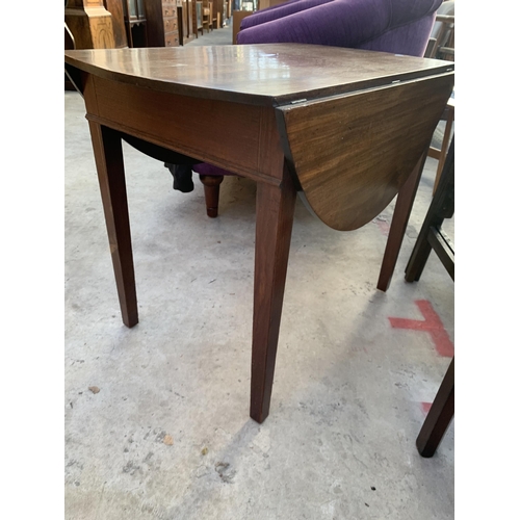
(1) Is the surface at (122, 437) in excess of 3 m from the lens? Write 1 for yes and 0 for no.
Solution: 0
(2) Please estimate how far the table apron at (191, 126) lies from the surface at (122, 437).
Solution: ~0.81 m
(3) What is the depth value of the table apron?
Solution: It's 1.08 m away.
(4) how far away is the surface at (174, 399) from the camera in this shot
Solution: Maybe 1.46 m.
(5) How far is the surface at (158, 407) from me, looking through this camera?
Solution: Around 1.43 m.
